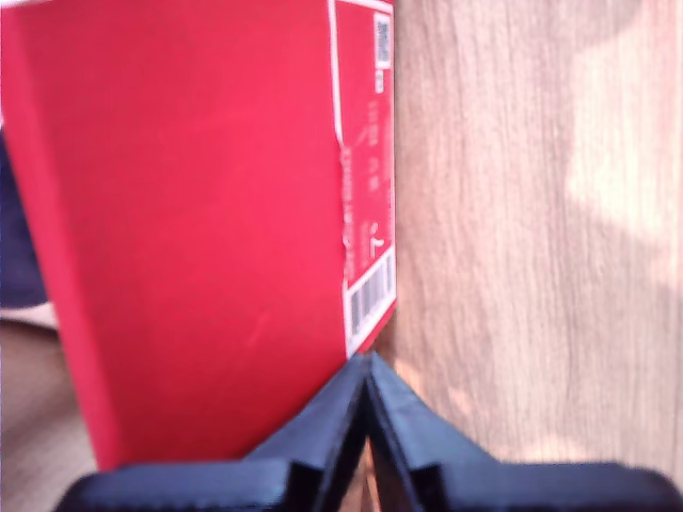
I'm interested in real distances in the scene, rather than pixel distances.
Euclidean distance point [513, 324] to point [235, 173]: 4 inches
est. distance point [554, 372] to point [192, 353]: 5 inches
point [554, 372] distance to camera: 6 inches
camera-to-point [134, 27] distance: 2 inches
point [513, 324] depth estimate: 6 inches
point [134, 27] to point [480, 385] straight line: 6 inches
camera proximity point [480, 385] vs point [235, 173]: point [235, 173]
